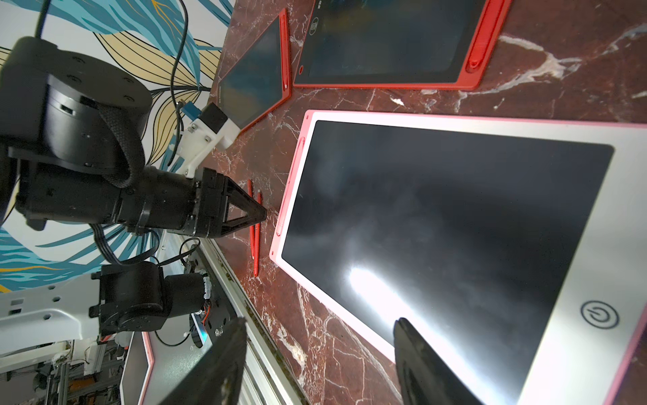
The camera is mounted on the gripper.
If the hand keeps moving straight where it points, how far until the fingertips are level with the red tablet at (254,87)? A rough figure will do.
About 357 mm, forward only.

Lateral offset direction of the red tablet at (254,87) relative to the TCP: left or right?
Should be left.

